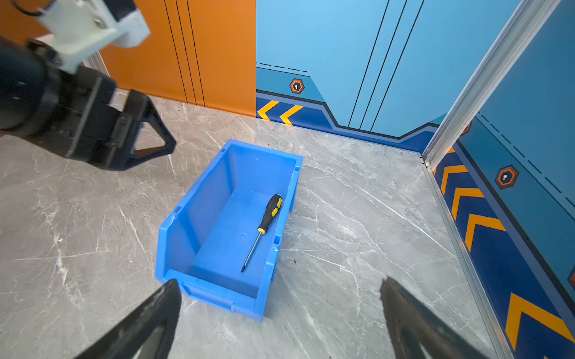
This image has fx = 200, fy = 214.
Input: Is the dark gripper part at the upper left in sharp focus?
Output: No, it looks blurry compared with the middle of the scene.
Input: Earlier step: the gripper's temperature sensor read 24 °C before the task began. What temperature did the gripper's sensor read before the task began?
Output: The sensor read 24 °C.
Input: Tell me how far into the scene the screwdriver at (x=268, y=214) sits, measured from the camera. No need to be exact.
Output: 0.39 m
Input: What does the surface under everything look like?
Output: It is a grey, marble-like surface with pale veins running through it.
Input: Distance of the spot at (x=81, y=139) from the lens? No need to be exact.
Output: 0.15 m
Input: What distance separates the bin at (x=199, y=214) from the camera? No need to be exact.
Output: 0.33 m
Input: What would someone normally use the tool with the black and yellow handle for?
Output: It is a screwdriver, normally used for tightening or loosening screws.
